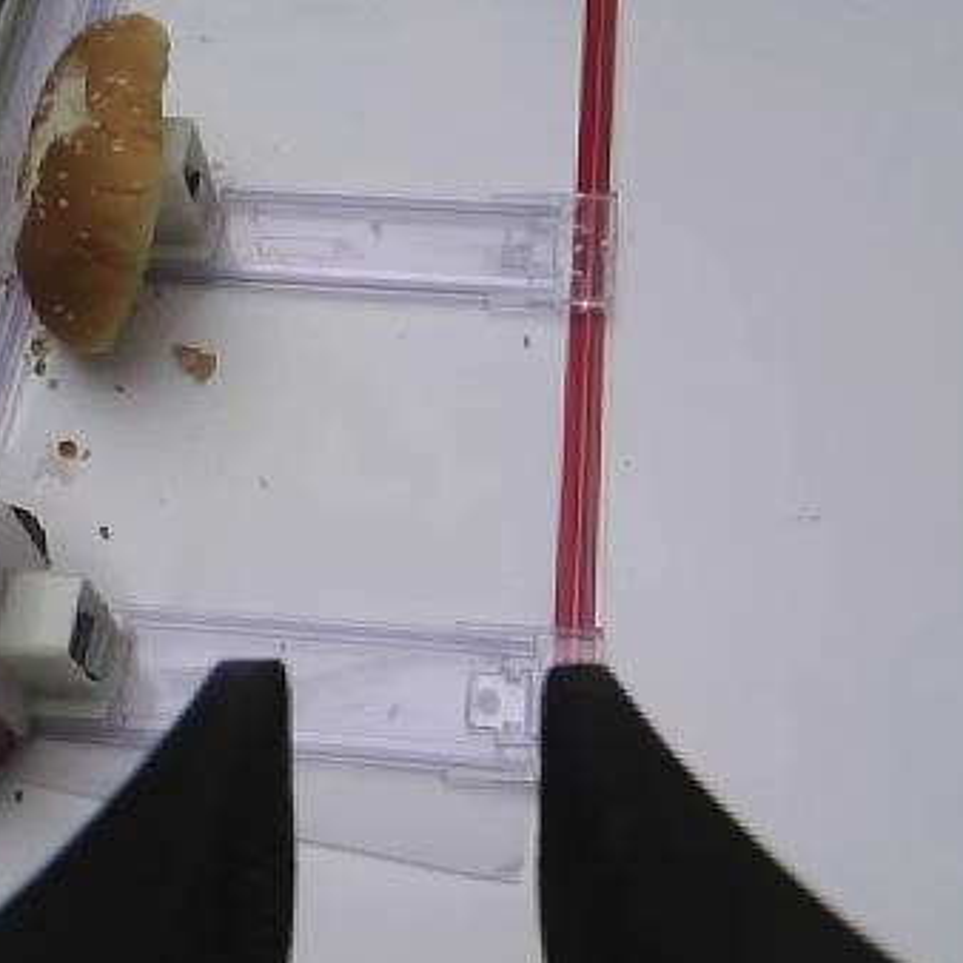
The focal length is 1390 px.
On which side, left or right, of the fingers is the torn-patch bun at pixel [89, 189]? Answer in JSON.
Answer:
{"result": "left"}
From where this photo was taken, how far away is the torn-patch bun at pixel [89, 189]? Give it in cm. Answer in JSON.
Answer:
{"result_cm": 34}
